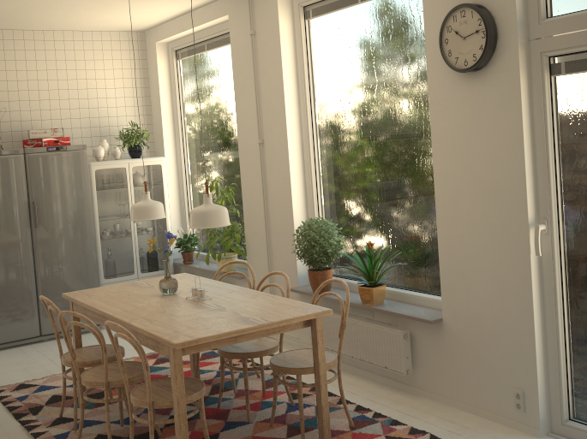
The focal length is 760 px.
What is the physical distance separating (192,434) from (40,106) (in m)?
4.10

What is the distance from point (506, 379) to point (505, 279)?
56cm

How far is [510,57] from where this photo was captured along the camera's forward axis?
392 centimetres

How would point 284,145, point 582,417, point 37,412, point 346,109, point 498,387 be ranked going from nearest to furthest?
point 582,417
point 498,387
point 37,412
point 346,109
point 284,145

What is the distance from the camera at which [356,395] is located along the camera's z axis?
193 inches

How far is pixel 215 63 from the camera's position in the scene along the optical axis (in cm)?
695

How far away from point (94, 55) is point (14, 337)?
284 cm

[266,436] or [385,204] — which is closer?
[266,436]

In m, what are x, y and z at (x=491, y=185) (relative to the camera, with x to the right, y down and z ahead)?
(1.07, -0.19, 4.13)

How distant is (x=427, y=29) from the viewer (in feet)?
14.4

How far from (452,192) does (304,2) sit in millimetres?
2086

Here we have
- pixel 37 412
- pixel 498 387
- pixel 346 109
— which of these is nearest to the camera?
pixel 498 387

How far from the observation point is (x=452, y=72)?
4.27 meters

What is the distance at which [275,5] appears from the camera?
5685 millimetres

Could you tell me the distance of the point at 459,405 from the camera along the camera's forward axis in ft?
14.9

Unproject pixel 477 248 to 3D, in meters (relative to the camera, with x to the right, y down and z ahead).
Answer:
(1.03, 0.16, 4.27)

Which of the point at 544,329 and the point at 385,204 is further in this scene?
the point at 385,204

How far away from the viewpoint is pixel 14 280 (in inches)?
264

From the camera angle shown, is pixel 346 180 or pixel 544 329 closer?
pixel 544 329

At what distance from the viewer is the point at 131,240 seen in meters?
7.34

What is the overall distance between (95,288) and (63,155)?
2209 millimetres

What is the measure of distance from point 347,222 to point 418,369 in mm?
1232

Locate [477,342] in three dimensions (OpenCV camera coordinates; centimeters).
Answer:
(104, 70, 437)
